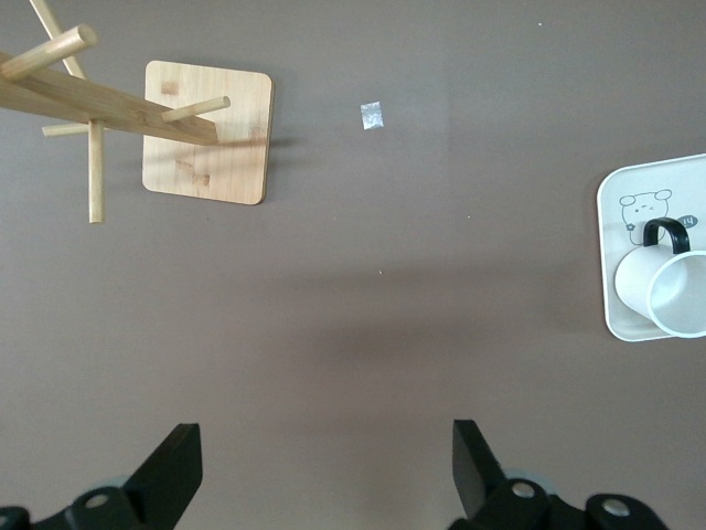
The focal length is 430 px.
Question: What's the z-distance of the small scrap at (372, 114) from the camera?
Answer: 520 mm

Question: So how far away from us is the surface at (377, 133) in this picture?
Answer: 524 mm

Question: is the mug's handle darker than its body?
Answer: yes, the handle is black and the body is white.

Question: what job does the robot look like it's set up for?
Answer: it looks like it may be moving a mug between a tray and a wooden rack, though nothing is being held yet.

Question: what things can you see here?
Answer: there's a wooden stand with pegs, a white mug on a white tray, a small shiny scrap and two black gripper fingers.

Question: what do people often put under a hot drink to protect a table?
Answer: a coaster

